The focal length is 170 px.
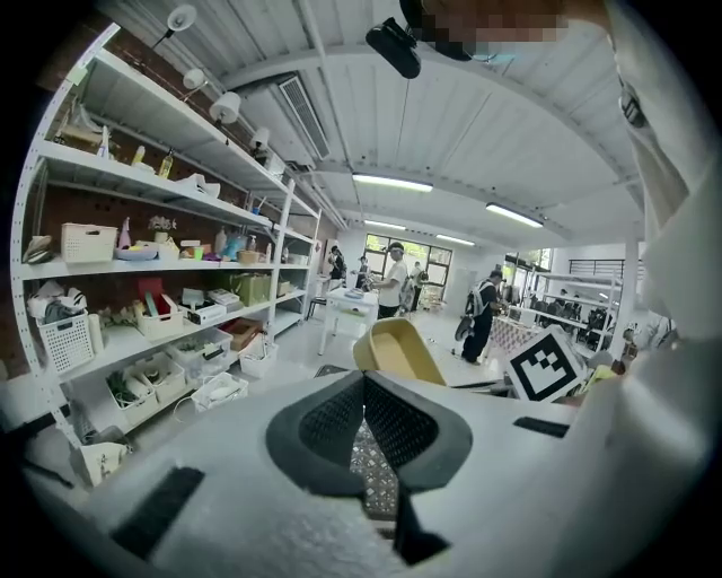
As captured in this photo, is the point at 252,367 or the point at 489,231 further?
the point at 489,231

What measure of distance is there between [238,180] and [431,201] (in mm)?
3648

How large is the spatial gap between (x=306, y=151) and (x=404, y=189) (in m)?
2.111

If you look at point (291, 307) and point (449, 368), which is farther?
point (291, 307)

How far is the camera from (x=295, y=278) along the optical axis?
2872 millimetres

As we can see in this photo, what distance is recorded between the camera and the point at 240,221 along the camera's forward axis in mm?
1516

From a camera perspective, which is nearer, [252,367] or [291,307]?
[252,367]

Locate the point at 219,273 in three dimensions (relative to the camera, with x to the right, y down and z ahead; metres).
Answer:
(-1.421, -0.136, 1.426)

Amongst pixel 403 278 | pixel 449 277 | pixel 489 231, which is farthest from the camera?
pixel 449 277

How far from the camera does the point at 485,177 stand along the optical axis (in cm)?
203.6

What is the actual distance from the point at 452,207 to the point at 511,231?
1990 millimetres

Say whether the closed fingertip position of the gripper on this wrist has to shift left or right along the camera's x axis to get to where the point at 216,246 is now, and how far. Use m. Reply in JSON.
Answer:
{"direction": "left", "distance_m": 1.387}

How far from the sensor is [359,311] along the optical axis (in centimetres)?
213.3

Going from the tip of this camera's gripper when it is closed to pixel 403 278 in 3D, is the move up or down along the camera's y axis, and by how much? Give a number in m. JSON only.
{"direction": "up", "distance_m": 0.165}

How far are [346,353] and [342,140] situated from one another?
3035mm

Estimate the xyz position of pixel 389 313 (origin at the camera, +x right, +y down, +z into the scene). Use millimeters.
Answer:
(381, 337, 2158)

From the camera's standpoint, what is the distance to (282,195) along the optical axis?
184.4 centimetres

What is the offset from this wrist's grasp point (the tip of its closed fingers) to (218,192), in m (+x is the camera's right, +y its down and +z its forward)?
(-1.009, -0.723, 0.787)

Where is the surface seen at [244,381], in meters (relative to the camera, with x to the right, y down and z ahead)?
(-0.866, 0.702, 1.030)

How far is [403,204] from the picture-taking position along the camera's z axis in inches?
157.87

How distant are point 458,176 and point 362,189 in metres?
2.092

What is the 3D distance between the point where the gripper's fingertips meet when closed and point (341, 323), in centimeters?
329.6

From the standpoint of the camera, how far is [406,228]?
16.145 ft

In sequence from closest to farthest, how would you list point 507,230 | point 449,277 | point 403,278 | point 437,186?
point 403,278 < point 437,186 < point 507,230 < point 449,277

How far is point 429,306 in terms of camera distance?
550.4cm

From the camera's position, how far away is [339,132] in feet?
6.023

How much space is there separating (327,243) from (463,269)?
464.1 centimetres
